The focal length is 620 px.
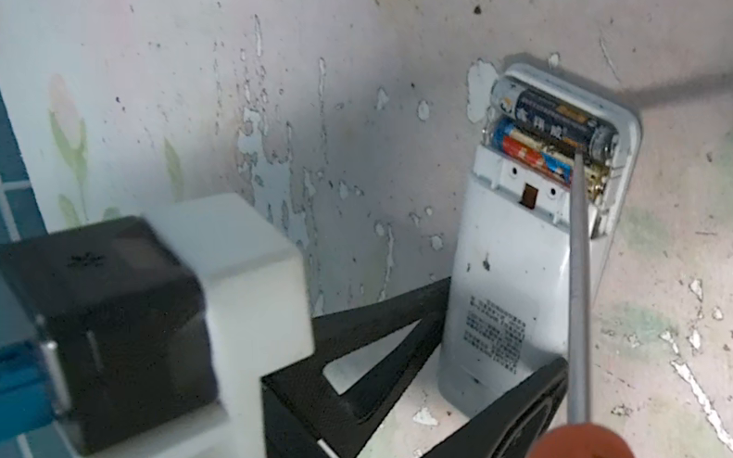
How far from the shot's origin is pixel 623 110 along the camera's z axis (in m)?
0.183

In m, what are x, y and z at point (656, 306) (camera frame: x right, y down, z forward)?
(0.092, 0.023, 0.185)

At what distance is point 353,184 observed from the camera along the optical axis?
29.5cm

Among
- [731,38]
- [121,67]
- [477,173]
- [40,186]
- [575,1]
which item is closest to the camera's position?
[731,38]

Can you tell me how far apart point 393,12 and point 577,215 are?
0.118m

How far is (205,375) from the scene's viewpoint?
14.0 cm

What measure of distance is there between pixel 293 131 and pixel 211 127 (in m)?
0.071

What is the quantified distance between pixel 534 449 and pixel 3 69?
583 mm

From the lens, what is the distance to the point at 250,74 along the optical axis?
1.111ft

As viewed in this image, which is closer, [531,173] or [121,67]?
[531,173]

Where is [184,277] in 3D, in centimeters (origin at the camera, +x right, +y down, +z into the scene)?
(-3.1, 0.9, 13.3)

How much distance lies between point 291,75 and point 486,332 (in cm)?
14.9

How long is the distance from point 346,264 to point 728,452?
191 mm

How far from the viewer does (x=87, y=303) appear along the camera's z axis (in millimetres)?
127

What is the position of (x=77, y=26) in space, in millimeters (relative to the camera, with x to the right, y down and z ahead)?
(-162, -111, 473)

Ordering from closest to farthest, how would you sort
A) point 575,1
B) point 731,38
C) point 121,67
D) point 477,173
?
point 731,38 → point 575,1 → point 477,173 → point 121,67

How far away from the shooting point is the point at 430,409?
0.939 ft

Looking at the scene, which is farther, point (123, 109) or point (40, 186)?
point (40, 186)

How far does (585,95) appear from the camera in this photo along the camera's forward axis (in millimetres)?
191

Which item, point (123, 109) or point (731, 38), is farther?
point (123, 109)

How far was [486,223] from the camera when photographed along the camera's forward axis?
0.716 feet

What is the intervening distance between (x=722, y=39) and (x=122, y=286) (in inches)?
5.91

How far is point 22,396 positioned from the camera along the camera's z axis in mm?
135
